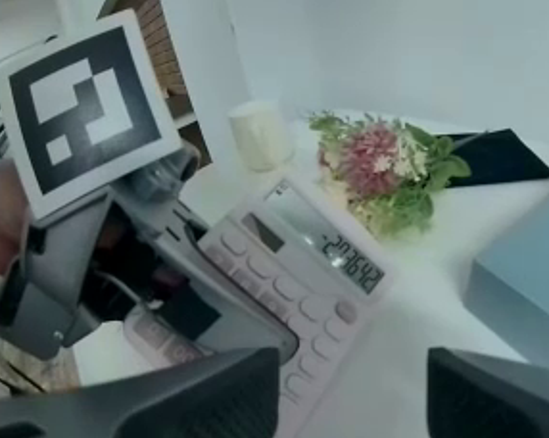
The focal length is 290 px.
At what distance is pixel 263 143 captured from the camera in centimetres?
43.7

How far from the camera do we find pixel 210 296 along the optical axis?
5.42 inches

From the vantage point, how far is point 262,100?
46.5 cm

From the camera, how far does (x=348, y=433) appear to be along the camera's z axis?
0.153 m

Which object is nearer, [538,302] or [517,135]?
[538,302]

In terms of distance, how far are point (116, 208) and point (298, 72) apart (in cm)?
66.6

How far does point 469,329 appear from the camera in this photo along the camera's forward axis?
0.171 m

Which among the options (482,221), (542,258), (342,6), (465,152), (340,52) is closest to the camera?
(542,258)

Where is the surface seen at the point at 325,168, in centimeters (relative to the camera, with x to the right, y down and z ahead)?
(5.4, -5.5, 30.5)

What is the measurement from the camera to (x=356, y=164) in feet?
0.816

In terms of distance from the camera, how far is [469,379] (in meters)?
0.056

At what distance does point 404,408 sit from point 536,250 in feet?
0.446

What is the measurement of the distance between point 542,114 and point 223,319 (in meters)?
0.520

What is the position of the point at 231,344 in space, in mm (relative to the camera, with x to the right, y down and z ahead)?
(-23, 62, 141)

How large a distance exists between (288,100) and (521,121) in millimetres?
515

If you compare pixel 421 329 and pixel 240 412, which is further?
pixel 421 329

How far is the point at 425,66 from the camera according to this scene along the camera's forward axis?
0.449m

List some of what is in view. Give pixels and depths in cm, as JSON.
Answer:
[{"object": "calculator", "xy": [302, 267], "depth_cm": 15.6}]
